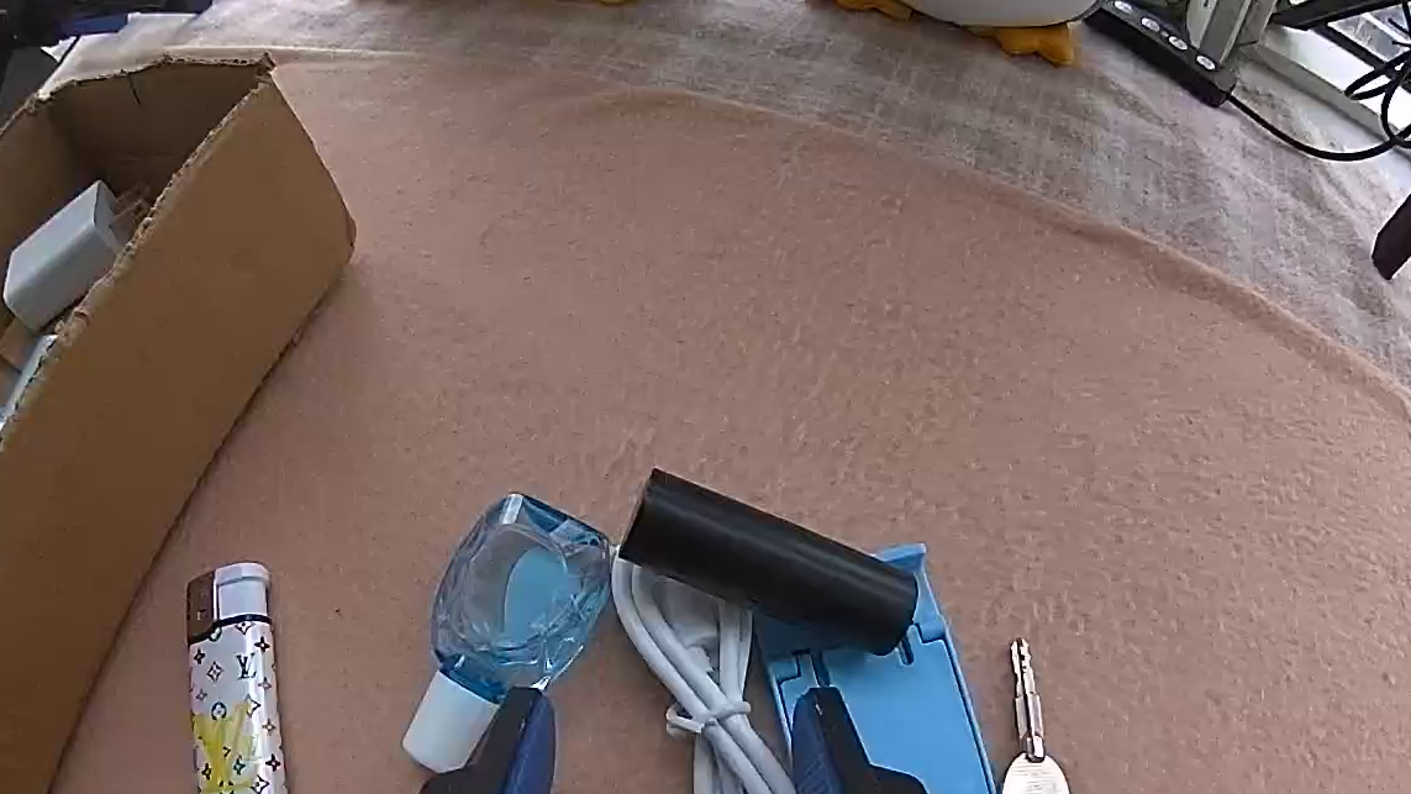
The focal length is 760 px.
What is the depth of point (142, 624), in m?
0.159
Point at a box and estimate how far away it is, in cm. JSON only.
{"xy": [88, 446], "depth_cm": 12.8}
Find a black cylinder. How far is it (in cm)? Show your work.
Position in the image: (767, 576)
Endpoints: (634, 510), (912, 625)
Apparent size = sqrt((912 - 634)^2 + (625 - 510)^2) = 301 px
True size: about 5.2 cm
Depth = focal length * true size / apparent size = 760 * 5.2 / 301 = 13.1 cm
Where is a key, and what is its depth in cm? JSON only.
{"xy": [1035, 767], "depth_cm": 12.7}
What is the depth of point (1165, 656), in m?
0.136
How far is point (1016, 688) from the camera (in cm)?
13.6
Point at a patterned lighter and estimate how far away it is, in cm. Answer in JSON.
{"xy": [242, 742], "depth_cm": 13.6}
